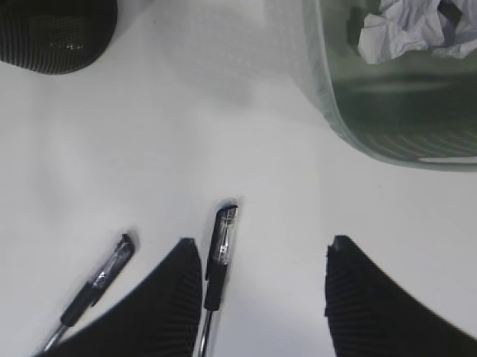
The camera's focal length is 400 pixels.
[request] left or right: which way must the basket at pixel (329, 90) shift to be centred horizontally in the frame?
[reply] Left.
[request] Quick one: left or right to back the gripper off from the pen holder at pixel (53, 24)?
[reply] Right.
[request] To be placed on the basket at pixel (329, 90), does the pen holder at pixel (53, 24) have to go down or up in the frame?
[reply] Down.
